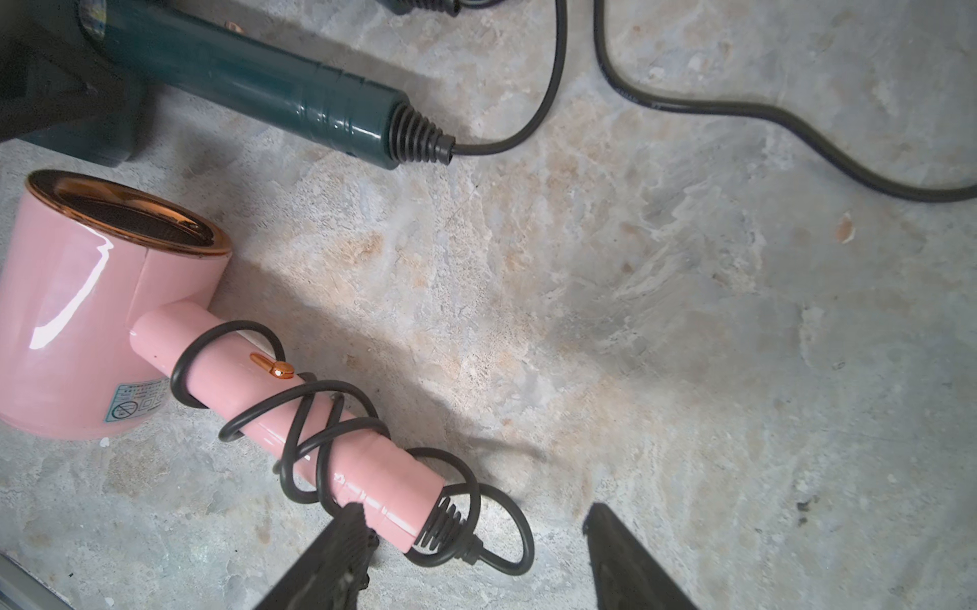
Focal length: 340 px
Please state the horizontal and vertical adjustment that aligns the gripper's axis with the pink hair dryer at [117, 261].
15.9 cm to the left, then 4.3 cm up
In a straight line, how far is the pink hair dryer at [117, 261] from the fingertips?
18.5 cm
